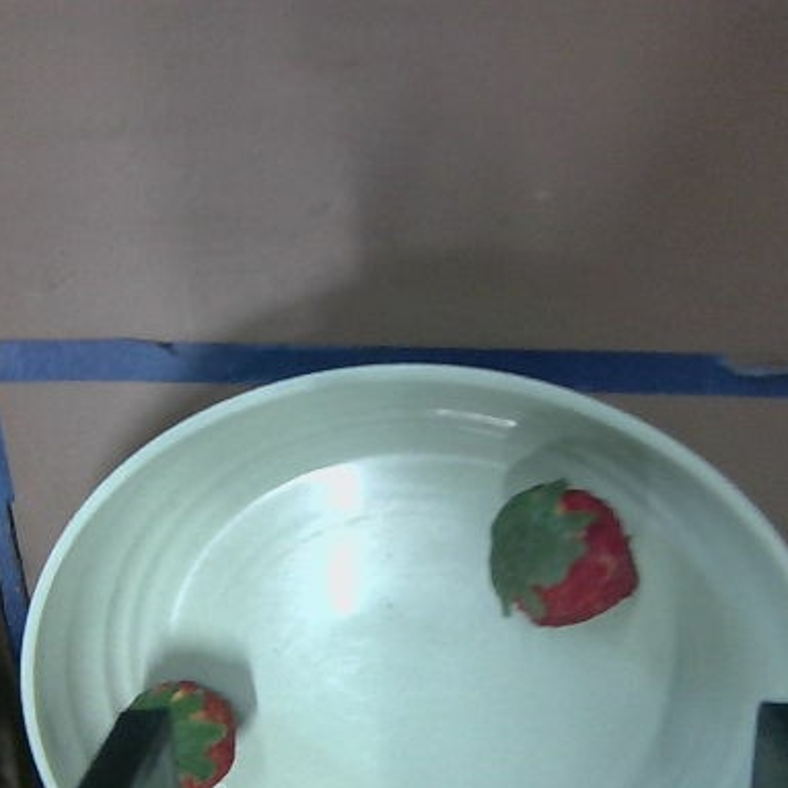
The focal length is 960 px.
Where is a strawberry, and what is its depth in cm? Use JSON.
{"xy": [562, 556], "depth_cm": 20.3}
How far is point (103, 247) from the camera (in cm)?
21.1
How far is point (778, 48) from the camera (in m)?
0.179
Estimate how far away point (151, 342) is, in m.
0.219
